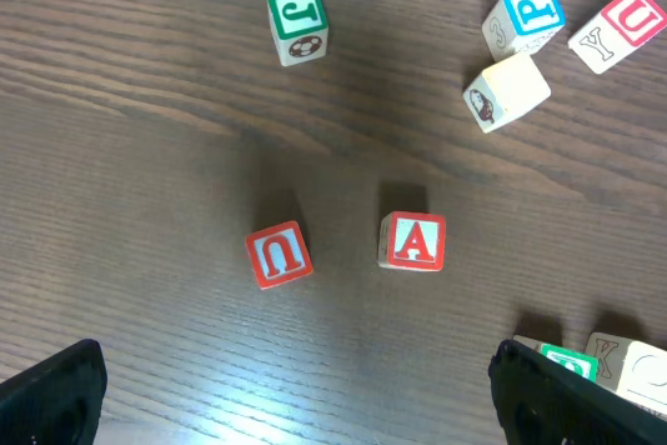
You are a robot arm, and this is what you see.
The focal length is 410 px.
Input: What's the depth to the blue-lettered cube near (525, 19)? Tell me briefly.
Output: About 23.3 cm from the camera.
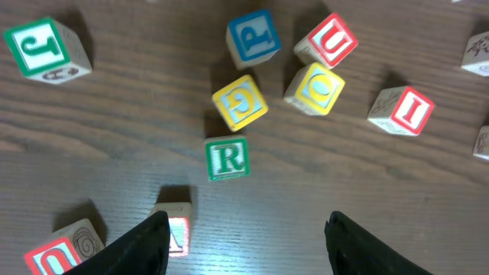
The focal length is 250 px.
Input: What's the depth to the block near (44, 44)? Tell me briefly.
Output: About 15.4 cm from the camera.
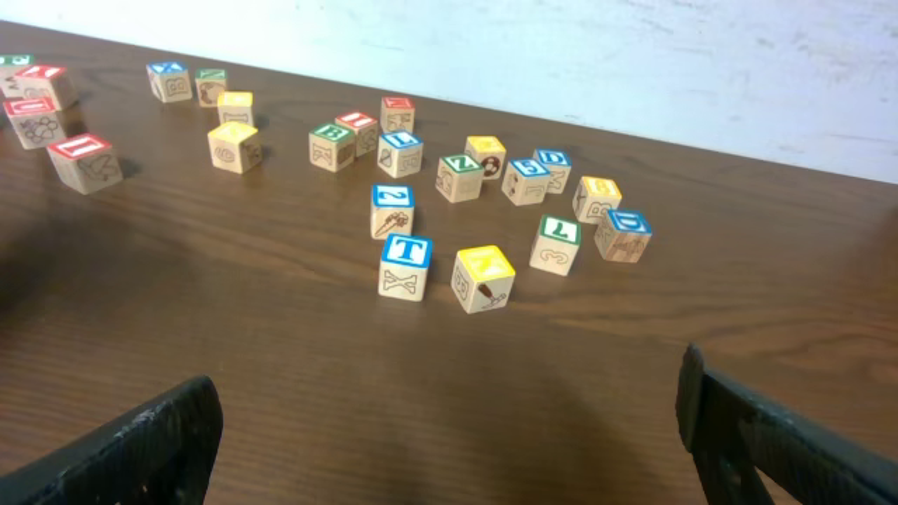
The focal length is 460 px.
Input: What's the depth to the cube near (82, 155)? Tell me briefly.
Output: About 32.2 cm from the camera.
